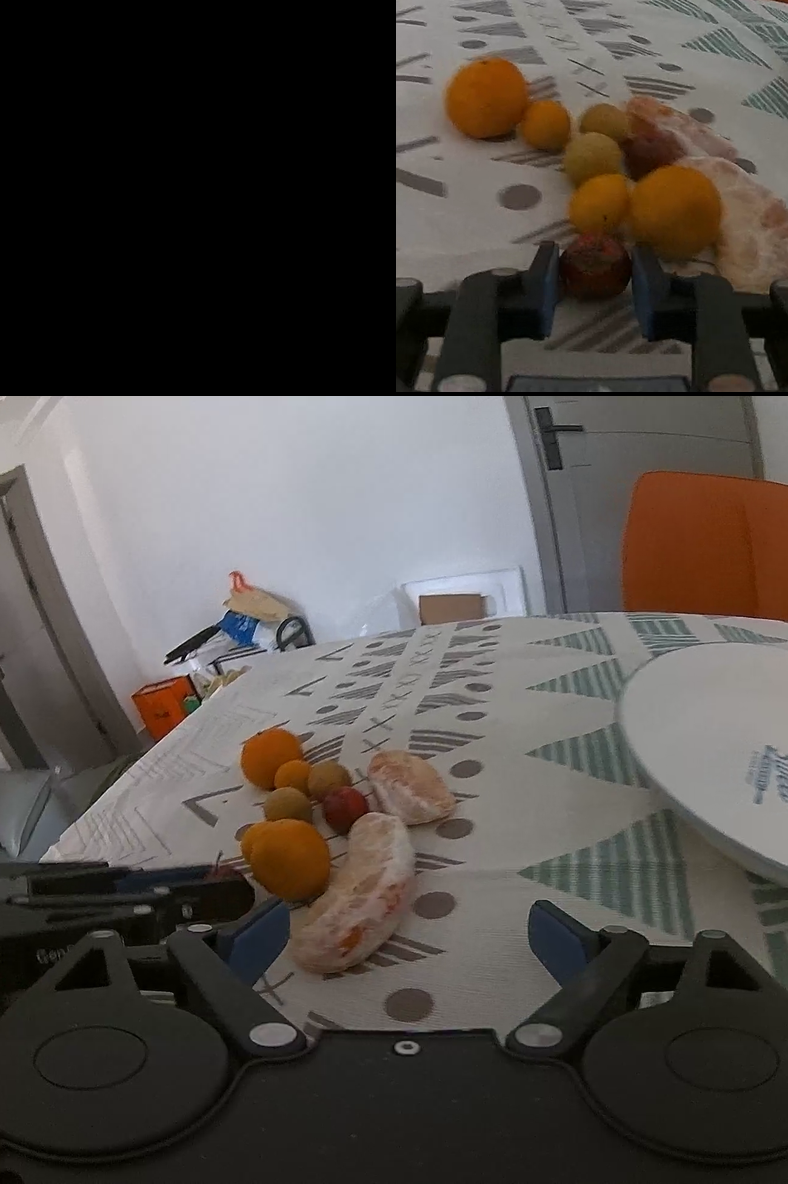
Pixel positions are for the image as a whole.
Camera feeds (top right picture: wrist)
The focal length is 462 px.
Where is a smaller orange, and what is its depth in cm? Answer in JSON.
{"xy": [600, 203], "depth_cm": 18.1}
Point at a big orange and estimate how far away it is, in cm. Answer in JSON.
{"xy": [487, 98], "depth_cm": 21.4}
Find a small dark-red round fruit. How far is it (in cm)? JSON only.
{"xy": [595, 266], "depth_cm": 13.9}
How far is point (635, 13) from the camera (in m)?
0.397
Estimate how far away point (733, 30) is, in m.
0.416
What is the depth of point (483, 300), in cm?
8.7
